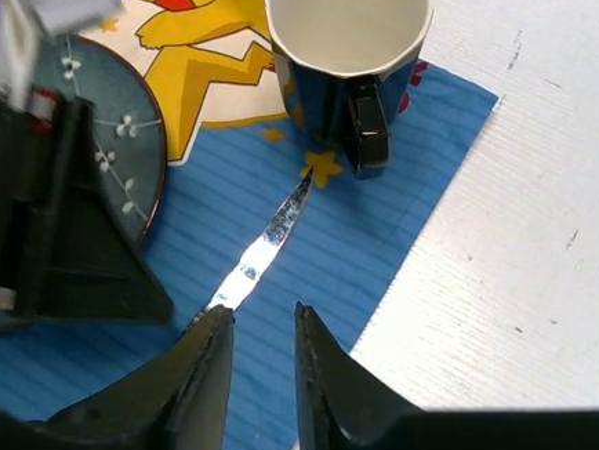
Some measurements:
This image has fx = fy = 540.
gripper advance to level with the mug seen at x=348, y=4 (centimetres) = 19.9
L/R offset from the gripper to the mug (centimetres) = 3.8 right
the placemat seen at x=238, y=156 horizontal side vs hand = left
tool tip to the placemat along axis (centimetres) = 20.5
